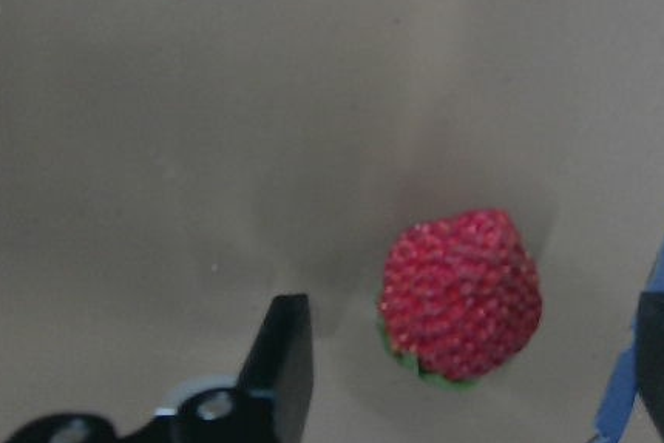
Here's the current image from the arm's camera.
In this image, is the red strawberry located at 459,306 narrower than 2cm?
no
